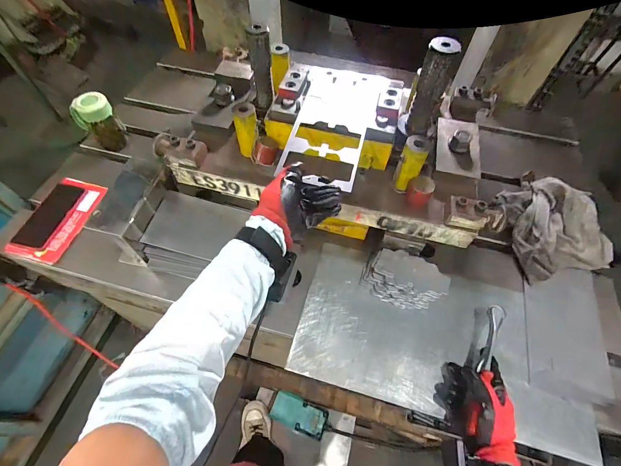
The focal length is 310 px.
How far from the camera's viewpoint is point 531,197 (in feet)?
2.25

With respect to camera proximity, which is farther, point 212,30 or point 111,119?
point 212,30

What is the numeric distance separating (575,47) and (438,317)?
183.0 cm

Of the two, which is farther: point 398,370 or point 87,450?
point 398,370

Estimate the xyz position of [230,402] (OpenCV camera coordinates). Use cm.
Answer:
(-30.3, 64.2, 118.3)

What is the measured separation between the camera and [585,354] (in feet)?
1.79

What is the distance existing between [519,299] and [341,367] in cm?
37.4

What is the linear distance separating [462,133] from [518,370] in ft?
1.46

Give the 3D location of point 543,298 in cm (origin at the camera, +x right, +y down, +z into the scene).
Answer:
(44.6, 12.5, 59.9)

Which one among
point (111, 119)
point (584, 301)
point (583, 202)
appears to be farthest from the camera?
point (111, 119)

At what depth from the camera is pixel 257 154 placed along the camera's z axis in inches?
23.17

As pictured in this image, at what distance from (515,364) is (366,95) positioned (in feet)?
1.81

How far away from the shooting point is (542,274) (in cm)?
61.6

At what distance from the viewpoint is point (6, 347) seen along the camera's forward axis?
103.5cm

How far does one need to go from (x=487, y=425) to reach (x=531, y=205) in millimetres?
469

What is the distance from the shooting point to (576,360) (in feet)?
1.78

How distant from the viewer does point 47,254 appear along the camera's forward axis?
0.64 metres

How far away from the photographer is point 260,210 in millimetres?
393

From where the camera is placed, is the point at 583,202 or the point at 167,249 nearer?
the point at 167,249

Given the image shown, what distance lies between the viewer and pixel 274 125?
0.59 meters

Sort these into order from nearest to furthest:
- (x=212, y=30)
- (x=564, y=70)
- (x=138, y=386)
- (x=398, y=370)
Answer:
1. (x=138, y=386)
2. (x=398, y=370)
3. (x=212, y=30)
4. (x=564, y=70)

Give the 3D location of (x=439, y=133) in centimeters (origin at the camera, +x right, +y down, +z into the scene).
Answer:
(25.7, -19.8, 62.4)

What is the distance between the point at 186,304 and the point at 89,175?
61.2cm
